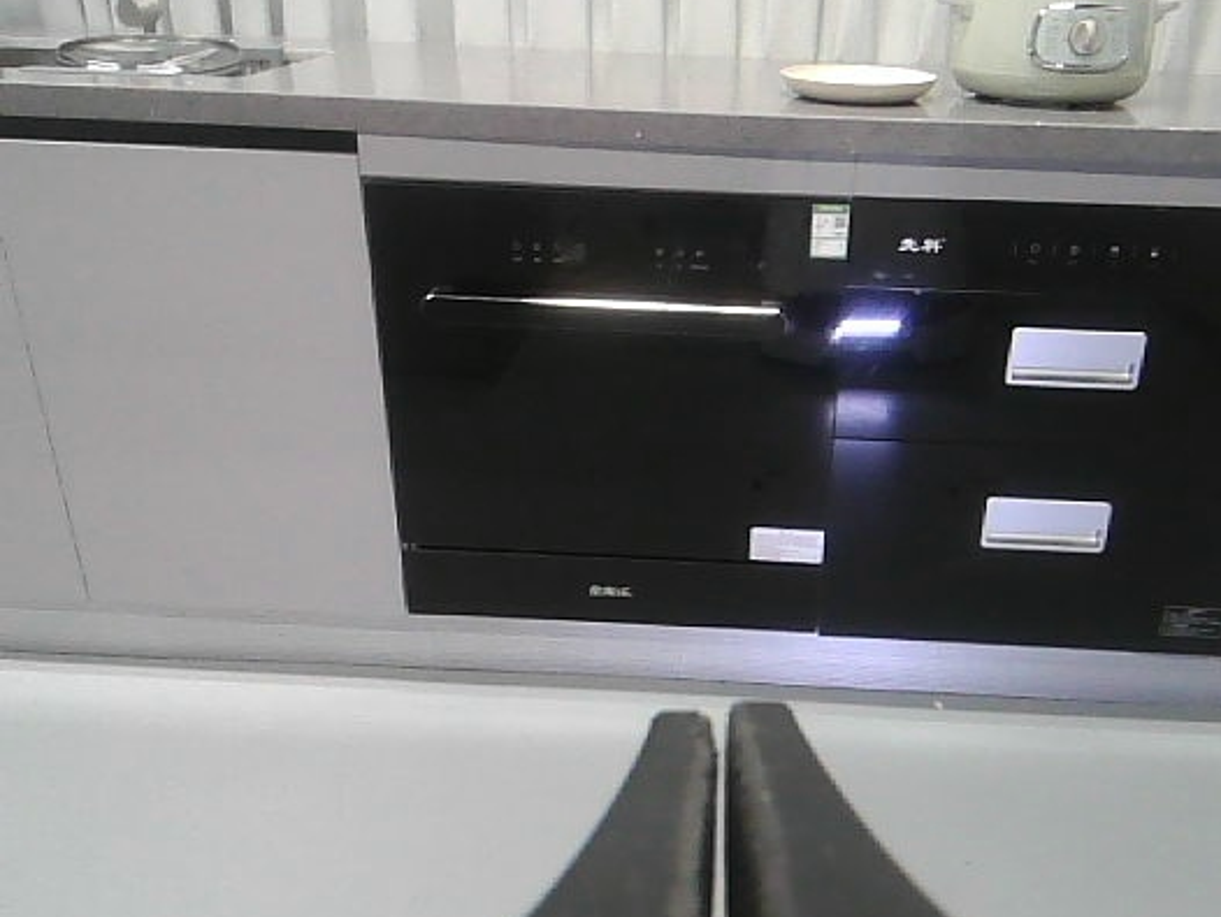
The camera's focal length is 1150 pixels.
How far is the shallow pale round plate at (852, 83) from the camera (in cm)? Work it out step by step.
Physical size ≈ 17.2 cm
Edges: (785, 80), (929, 87)
Size in pixels = sqrt((929 - 785)^2 + (87 - 80)^2) = 144 px
Depth = focal length * physical size / size in pixels = 1150 * 17.2 / 144 = 137.4 cm
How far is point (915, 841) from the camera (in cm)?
140.0
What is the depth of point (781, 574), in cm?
158.1
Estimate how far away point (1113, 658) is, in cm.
162.3
